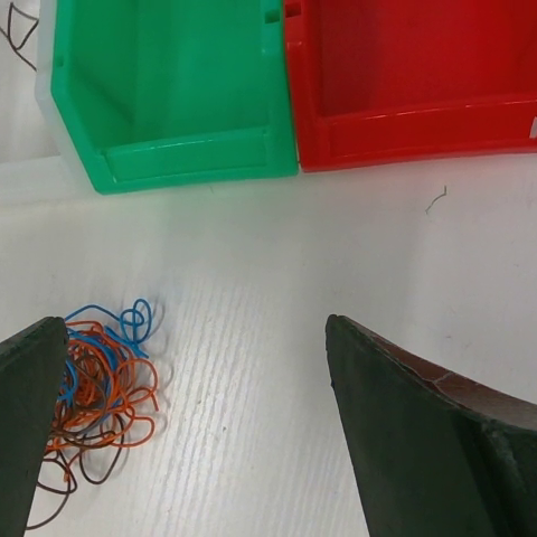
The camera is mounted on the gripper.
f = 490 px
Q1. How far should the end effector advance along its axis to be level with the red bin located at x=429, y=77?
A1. 167mm.

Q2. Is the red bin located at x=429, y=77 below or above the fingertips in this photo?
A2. Above.

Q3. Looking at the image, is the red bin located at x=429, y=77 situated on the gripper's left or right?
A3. Right.

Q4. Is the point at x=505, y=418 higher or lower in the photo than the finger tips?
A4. Lower.

